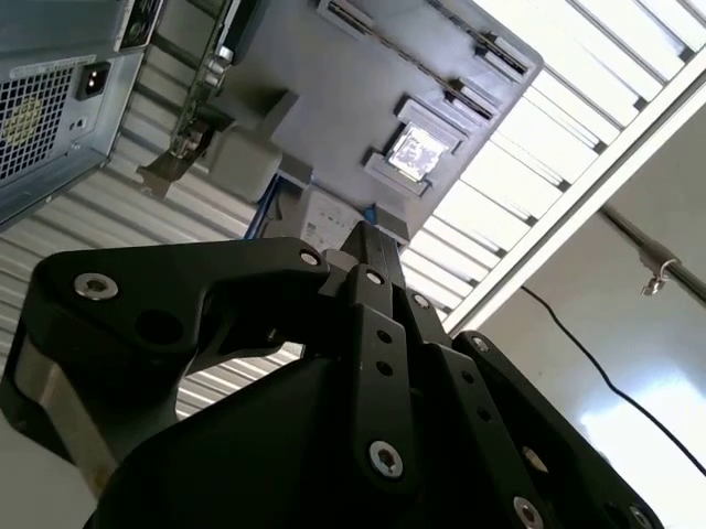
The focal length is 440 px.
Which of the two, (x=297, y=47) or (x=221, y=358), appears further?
(x=297, y=47)

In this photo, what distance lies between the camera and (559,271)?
1.349 meters

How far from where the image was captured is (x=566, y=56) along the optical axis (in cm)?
31.7

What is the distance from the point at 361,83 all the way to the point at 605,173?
22.1 cm

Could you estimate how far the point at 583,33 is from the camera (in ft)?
1.011

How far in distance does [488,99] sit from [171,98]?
0.794 ft

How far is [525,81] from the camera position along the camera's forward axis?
31.6cm

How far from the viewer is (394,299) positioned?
0.414 ft

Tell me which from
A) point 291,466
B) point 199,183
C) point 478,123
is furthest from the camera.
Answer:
point 199,183

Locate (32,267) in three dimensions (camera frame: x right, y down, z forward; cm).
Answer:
(-31.0, 0.3, 41.9)

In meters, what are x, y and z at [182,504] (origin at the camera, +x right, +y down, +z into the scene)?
(-0.020, 0.029, 0.051)

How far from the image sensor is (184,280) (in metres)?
0.082

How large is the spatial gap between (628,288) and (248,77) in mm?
1443

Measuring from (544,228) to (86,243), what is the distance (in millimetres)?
423

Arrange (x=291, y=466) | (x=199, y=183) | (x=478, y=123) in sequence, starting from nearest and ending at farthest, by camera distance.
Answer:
(x=291, y=466)
(x=478, y=123)
(x=199, y=183)

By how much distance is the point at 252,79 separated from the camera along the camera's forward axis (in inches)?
12.69

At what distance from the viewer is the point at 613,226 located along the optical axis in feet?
1.982

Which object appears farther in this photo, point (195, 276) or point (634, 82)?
point (634, 82)

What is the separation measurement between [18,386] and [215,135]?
0.850 ft

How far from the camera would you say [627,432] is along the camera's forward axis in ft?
5.839

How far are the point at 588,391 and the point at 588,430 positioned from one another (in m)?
0.232

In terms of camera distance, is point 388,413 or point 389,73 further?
point 389,73

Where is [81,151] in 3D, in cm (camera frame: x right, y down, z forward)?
(-20.8, -8.6, 33.2)
